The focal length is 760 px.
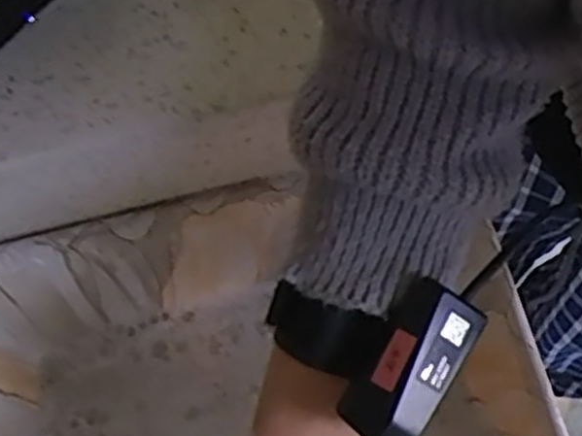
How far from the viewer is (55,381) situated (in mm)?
554

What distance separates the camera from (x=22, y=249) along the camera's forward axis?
50.7 centimetres

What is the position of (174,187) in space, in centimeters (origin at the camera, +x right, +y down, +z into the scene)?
(-7.3, -2.0, 49.1)

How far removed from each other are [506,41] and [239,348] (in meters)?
0.321

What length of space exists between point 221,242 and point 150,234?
0.047 m

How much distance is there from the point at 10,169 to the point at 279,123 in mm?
151

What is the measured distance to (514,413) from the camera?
0.451 metres

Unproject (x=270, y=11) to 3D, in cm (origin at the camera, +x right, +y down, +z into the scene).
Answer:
(-1.1, -12.2, 44.4)

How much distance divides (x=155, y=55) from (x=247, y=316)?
8.00 inches

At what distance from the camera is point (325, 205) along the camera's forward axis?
1.104 ft

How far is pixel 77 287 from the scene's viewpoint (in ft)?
1.763

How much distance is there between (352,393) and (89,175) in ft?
0.709

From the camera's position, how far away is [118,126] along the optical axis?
429 mm

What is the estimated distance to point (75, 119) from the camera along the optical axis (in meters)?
0.431

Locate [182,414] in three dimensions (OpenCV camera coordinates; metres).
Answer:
(-0.072, 0.132, 0.533)

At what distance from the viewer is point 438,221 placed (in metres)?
0.333

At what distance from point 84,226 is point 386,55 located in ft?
0.869

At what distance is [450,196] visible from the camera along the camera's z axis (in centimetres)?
31.2
